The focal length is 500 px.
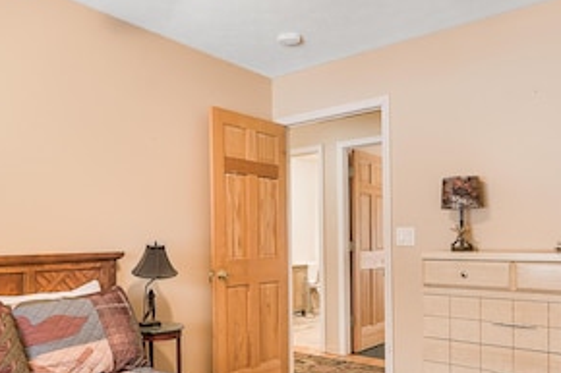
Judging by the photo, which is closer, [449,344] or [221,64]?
[449,344]

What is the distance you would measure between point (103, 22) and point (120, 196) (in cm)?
99

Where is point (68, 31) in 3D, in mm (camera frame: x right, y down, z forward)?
(-1156, -820, 2697)

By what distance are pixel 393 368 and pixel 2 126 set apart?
9.06 ft

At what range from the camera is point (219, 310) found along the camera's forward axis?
10.6 ft

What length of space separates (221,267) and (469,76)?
192cm

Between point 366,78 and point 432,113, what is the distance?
0.55 m

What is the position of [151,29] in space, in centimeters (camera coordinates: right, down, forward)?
(-82, -95, 317)

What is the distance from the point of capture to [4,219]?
2.32m

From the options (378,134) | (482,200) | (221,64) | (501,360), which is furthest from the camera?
(378,134)

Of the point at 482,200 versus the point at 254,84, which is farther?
the point at 254,84

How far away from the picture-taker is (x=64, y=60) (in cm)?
267

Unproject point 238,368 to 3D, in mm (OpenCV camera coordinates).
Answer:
(-301, 1264, 3346)

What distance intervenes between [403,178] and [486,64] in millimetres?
805

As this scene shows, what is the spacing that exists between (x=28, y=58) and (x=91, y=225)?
3.00ft

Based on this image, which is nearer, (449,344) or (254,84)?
(449,344)

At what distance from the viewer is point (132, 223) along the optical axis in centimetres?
294

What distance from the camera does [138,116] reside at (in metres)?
3.05

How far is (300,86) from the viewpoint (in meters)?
4.03

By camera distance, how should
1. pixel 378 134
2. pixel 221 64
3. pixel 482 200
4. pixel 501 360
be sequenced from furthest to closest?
pixel 378 134 → pixel 221 64 → pixel 482 200 → pixel 501 360

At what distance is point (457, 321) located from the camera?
8.95 feet

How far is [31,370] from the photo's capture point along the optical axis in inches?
69.9

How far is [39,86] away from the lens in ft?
8.31
